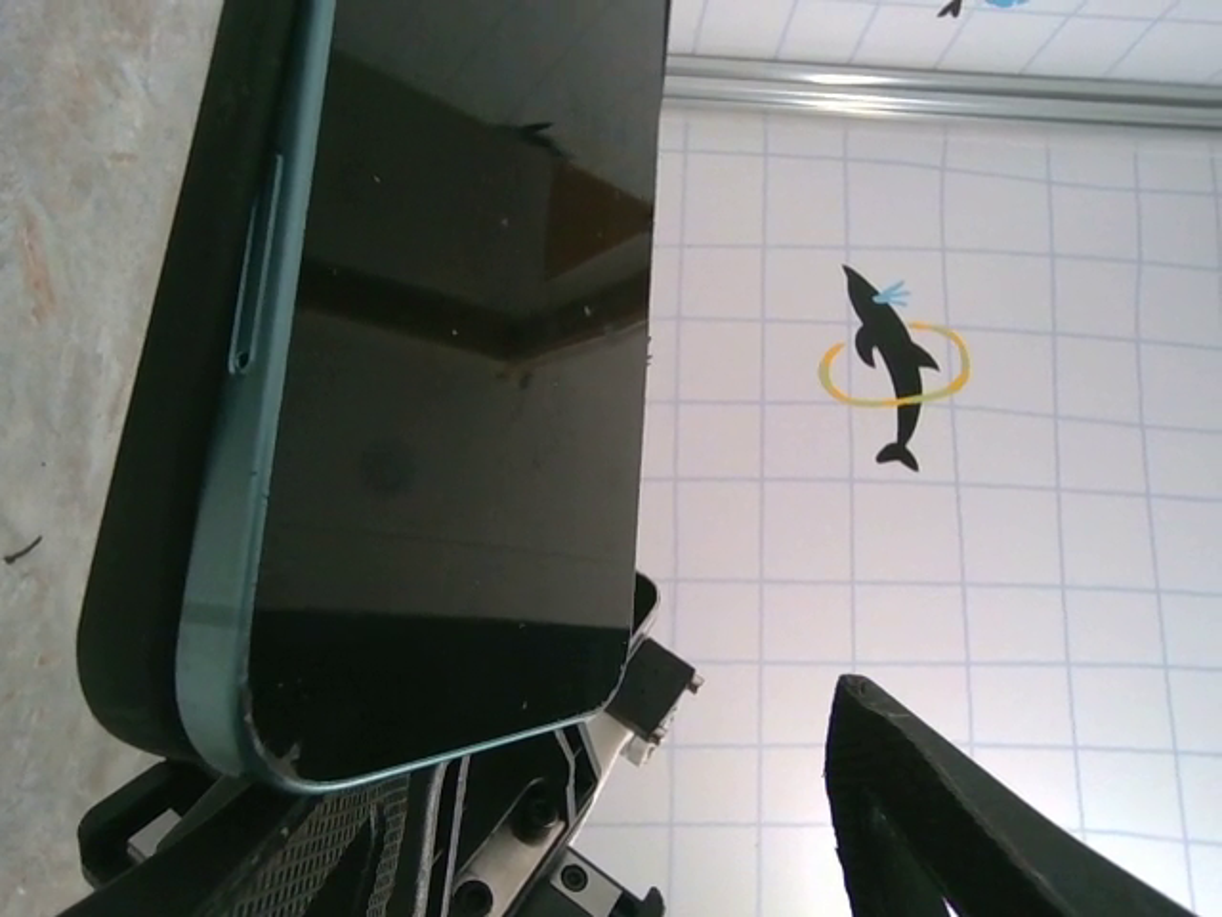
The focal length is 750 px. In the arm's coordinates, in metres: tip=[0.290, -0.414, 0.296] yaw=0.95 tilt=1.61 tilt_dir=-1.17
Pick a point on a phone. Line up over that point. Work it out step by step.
Phone: pixel (413, 572)
Spot straight below the gripper: (511, 718)
Error right in the picture ≈ 0.025 m, ignoring height (the point only appears left of the landing spot because of the viewpoint)
Error up in the picture ≈ -0.009 m, ignoring height (the point only appears above the landing spot because of the viewpoint)
Picture right, in the arm's axes = (cos(yaw), sin(yaw)) = (cos(0.95), sin(0.95)) = (0.582, 0.813)
Picture up, in the arm's axes = (-sin(yaw), cos(yaw)) = (-0.813, 0.582)
Move = error right * picture right + error up * picture up = 0.025 * (0.582, 0.813) + (-0.009) * (-0.813, 0.582) = (0.022, 0.015) m
Goal = tip + move = (0.290, -0.414) + (0.022, 0.015) = (0.312, -0.399) m
Length of the move = sqrt(0.022^2 + 0.015^2) = 0.027 m
Lined up before the move (within 0.02 m)? 0.027 >= 0.02, so no
